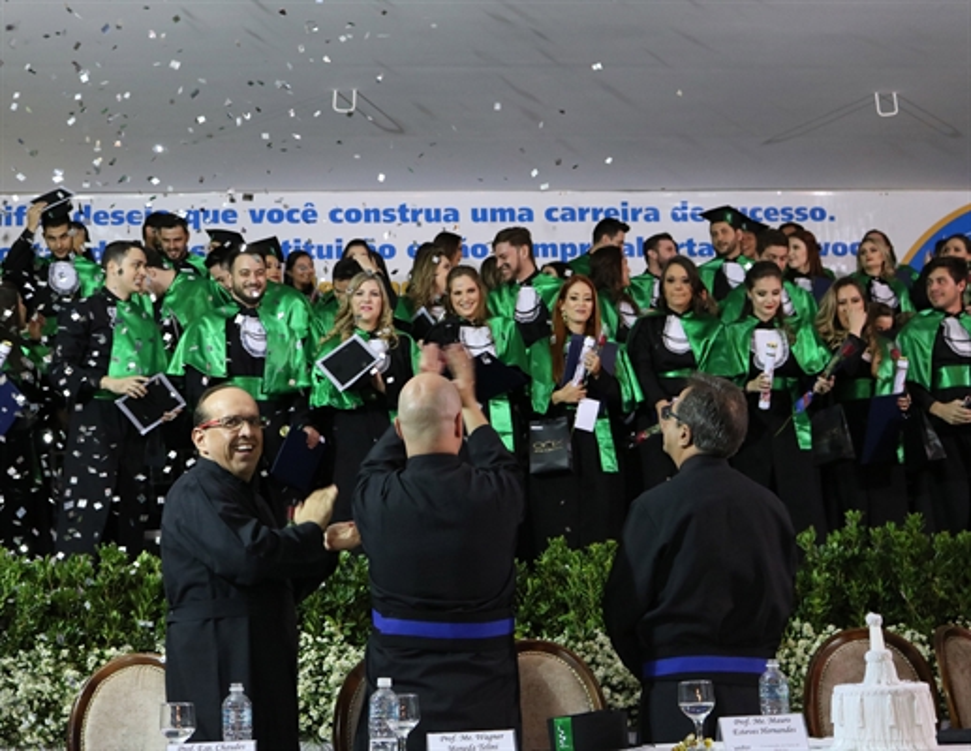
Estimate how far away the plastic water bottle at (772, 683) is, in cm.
370.1
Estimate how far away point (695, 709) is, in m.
3.500
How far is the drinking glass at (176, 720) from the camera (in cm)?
330.9
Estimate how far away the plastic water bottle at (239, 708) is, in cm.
359.4
